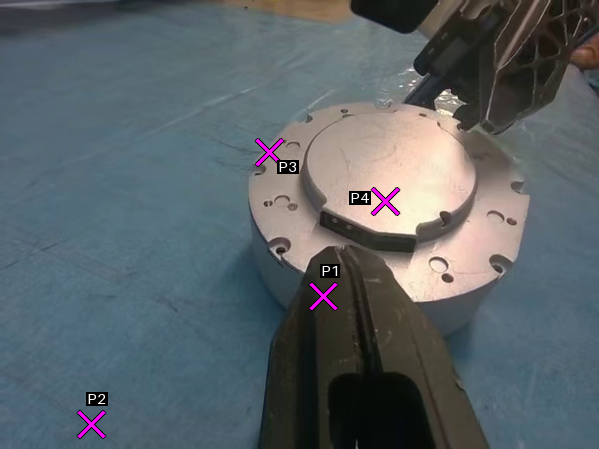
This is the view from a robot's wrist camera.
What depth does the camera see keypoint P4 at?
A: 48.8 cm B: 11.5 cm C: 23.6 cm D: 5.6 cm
B
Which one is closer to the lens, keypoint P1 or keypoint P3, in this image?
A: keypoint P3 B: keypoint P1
B
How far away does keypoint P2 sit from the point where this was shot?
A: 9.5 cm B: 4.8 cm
A
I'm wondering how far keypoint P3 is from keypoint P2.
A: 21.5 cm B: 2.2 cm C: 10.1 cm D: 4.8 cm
C
